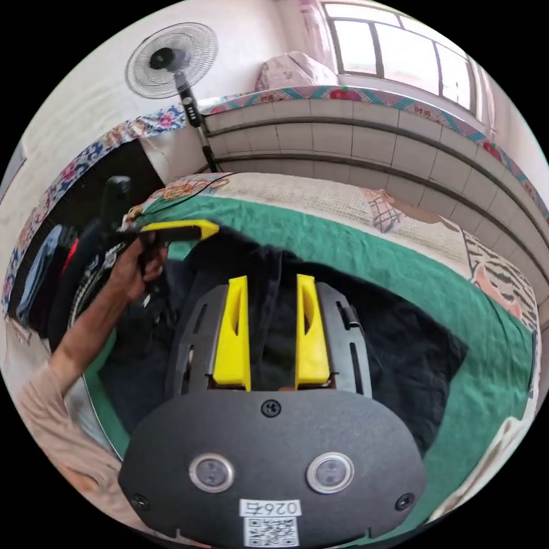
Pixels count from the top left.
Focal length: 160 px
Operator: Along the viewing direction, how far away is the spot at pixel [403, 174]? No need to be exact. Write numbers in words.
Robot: One hundred six centimetres
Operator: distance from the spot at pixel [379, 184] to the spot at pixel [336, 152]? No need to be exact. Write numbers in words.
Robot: Fifty centimetres
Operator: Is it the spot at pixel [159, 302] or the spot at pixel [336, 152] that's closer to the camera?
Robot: The spot at pixel [159, 302]
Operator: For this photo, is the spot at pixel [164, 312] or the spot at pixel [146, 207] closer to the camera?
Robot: The spot at pixel [164, 312]
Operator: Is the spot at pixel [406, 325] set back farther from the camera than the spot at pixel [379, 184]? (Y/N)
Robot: N
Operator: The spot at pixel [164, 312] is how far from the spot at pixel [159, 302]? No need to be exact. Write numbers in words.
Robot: Six centimetres
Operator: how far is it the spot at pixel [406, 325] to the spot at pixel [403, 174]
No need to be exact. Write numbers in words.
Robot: One hundred fifty-one centimetres
